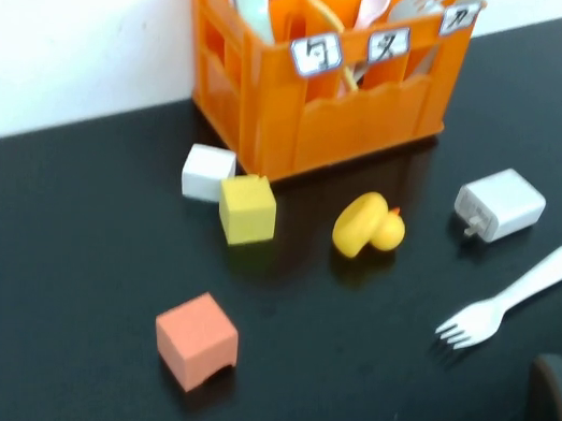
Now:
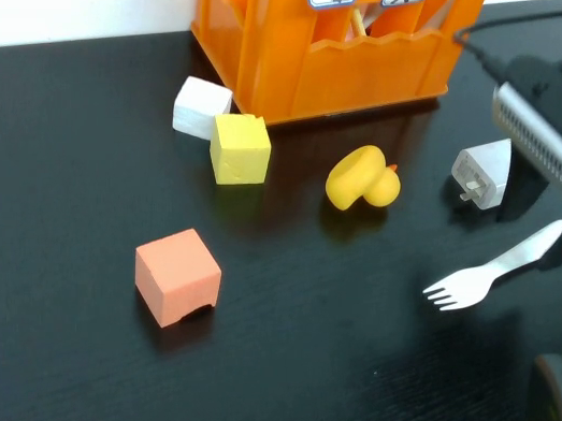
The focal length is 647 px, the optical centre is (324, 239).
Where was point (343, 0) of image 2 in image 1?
[330, 65]
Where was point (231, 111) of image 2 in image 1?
[236, 172]
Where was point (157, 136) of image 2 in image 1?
[168, 204]
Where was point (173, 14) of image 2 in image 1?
[174, 85]
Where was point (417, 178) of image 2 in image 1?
[422, 216]
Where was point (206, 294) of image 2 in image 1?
[226, 356]
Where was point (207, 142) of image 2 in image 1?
[216, 204]
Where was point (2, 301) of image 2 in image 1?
[35, 380]
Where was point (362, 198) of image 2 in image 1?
[369, 244]
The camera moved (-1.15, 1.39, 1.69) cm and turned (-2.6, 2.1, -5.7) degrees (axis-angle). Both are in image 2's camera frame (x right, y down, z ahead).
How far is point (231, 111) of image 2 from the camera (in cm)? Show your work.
Match in image 1: (236, 172)
Lens distortion: small
Corrected for the turn = (236, 172) rotated by (2.6, -2.1, 5.7) degrees = (220, 132)
Disparity in y = 132 − 111 = 21 px
Pixels from centre = 132 − 239 = -107 px
Depth = (focal length × move down − pixels from centre × move ahead) ÷ disparity = (647 × 1.39 − (-107) × 1.69) ÷ 21 = (899.33 − (-180.83)) ÷ 21 = 1080.16 ÷ 21 = 51.4 cm
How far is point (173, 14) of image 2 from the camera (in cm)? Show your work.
Match in image 1: (174, 85)
Lens distortion: small
Corrected for the turn = (174, 85) rotated by (2.6, -2.1, 5.7) degrees = (165, 36)
Disparity in y = 36 − 14 = 22 px
Pixels from centre = 36 − 239 = -203 px
Depth = (focal length × move down − pixels from centre × move ahead) ÷ disparity = (647 × 1.39 − (-203) × 1.69) ÷ 22 = (899.33 − (-343.07)) ÷ 22 = 1242.4 ÷ 22 = 56.5 cm
